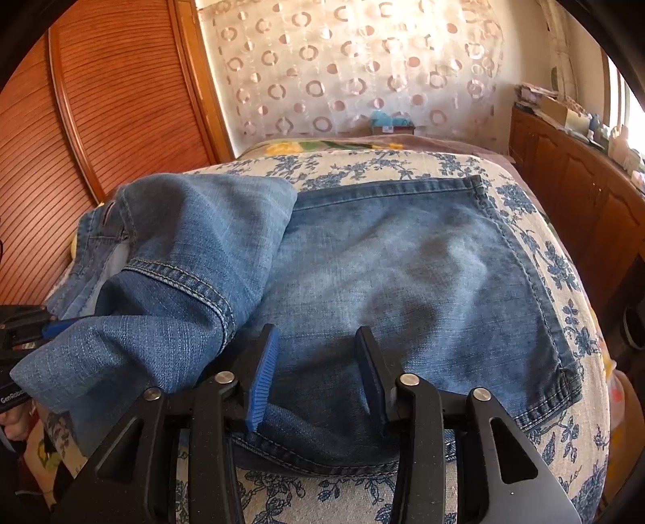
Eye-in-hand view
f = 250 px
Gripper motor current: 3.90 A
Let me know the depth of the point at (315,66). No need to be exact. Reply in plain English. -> It's roughly 1.43m from the lens.
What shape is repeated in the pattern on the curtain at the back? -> The repeated shape is a circle, drawn as rings.
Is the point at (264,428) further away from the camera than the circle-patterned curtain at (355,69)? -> no
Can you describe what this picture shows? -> A pair of blue jeans lies partly bunched up on a floral-patterned cloth, with black gripper jaws in front and a curtain and wooden cabinets behind.
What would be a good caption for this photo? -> Robot grippers reach toward blue denim on a floral cloth.
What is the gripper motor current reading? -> 3.90 A
